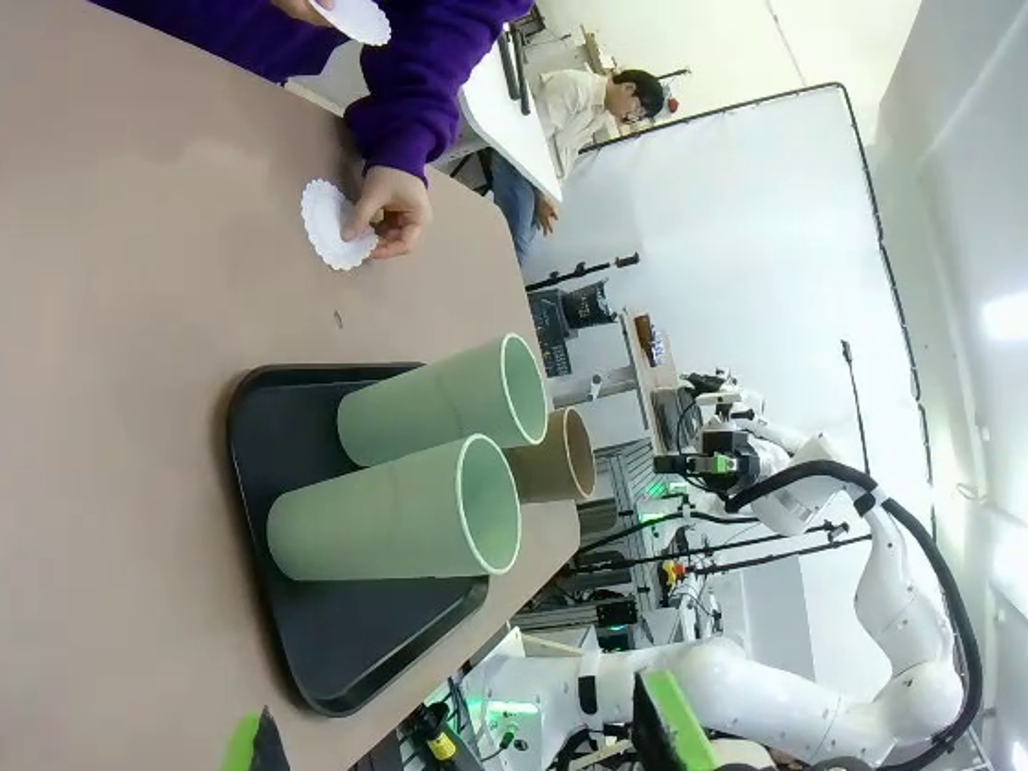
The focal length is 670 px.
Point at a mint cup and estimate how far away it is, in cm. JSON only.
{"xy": [432, 513], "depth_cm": 37.4}
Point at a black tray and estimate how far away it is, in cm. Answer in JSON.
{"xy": [346, 637], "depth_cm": 48.9}
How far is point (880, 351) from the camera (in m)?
2.970
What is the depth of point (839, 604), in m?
2.943
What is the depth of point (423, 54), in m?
0.562
